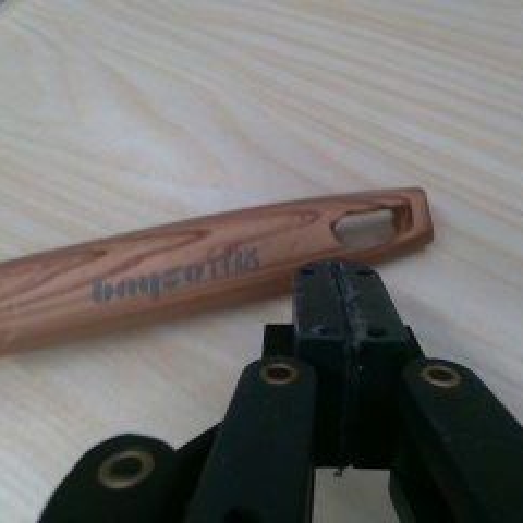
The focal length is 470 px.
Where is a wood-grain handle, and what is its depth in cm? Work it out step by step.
Location: (162, 273)
Edges: (172, 226), (191, 313)
Apparent size = √((191 − 172)² + (313 − 226)²) = 89 px
Physical size ≈ 2.2 cm
Depth = focal length × physical size ÷ apparent size = 470 × 2.2 ÷ 89 = 11.6 cm
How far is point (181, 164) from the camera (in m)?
0.146
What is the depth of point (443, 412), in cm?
6.3
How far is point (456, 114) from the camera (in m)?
0.152
